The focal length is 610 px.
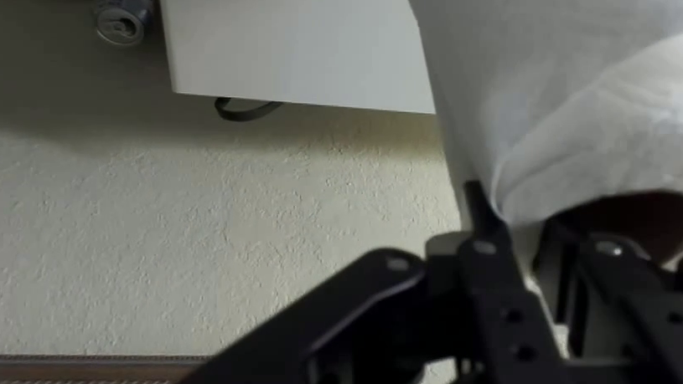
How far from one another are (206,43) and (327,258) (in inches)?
9.05

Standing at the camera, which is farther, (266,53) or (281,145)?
(281,145)

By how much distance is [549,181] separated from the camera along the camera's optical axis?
0.421 ft

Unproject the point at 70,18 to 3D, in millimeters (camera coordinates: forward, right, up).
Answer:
(774, -329, 214)

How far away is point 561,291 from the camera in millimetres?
136

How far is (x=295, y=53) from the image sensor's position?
1.608 ft

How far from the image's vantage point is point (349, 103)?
1.740ft

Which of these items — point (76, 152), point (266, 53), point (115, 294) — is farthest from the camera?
point (76, 152)

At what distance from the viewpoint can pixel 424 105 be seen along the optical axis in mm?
532

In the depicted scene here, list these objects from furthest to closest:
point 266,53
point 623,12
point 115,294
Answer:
point 115,294
point 266,53
point 623,12

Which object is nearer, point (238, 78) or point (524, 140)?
point (524, 140)

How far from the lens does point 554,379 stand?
0.081m

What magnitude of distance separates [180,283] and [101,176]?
0.151m

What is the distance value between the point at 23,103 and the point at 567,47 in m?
0.684

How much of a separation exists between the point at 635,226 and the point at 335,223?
1.592 feet

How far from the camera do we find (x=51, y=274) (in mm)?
562

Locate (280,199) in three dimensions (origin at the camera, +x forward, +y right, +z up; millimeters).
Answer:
(632, -61, -7)

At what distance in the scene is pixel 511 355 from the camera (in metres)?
0.088

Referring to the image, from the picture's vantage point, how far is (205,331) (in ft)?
1.764

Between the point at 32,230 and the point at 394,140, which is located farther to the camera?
the point at 394,140

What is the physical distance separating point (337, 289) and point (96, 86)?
26.32 inches

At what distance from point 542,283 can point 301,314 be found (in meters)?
0.068

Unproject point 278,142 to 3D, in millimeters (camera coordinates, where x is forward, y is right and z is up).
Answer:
(679, -68, 55)
